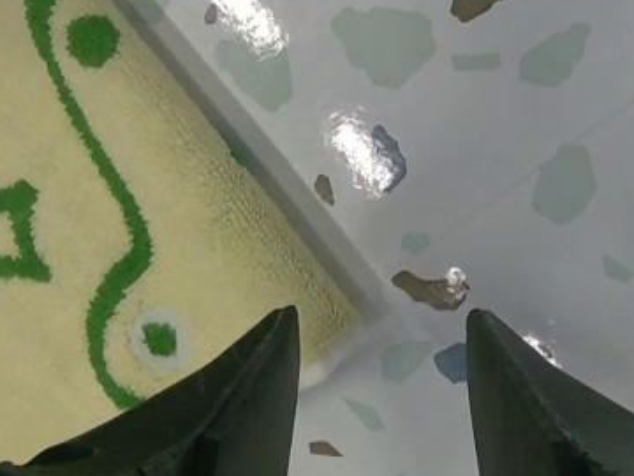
- Does the gap between the lens and the surface at <411, 468> exceed 4 inches? Write 1 for yes and 0 for no.
- 1
- Compute the depth of the surface at <148, 25> in camera coordinates.
- Somewhere near 7.0 inches.
- Work out how far the surface at <261, 402> is from the camera's viewpoint.
- Somewhere near 4.1 inches.
- Do you think the surface at <603, 439> or the surface at <446, 2> is closer to the camera?
- The surface at <603, 439>, it seems.
- Find the depth of the surface at <206, 18>.
- It's 6.7 inches away.
